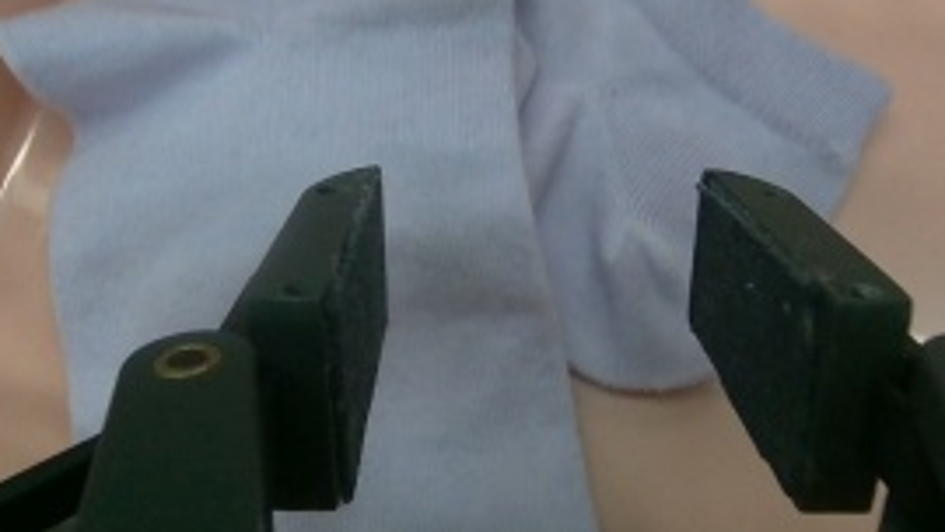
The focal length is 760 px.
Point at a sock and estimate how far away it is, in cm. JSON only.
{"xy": [680, 85], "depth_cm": 13.5}
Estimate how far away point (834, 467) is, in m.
0.072
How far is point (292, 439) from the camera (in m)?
0.072
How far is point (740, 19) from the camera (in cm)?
13.8
